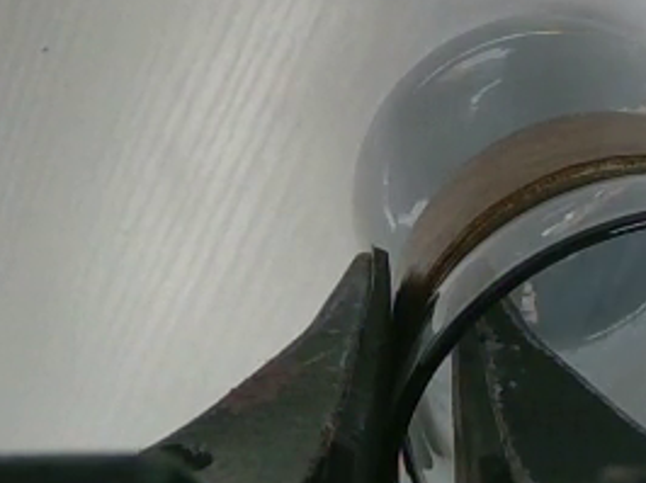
The spot at pixel (69, 205) has a depth from the camera of 23.8 centimeters.
The spot at pixel (117, 421) has a depth from the camera of 25.4 centimeters.
The spot at pixel (117, 421) lies at a distance from the spot at pixel (54, 37) of about 9.7 centimeters.
The photo places the spot at pixel (508, 455) at a depth of 7.6 centimeters.
The z-distance from the camera to the spot at pixel (54, 37) is 22.7 centimeters.
The spot at pixel (557, 379) lies at roughly 9.3 centimeters from the camera.
The range from the camera to the spot at pixel (613, 452) is 7.7 centimeters.
From the lens, the spot at pixel (438, 129) is about 22.6 centimeters away.
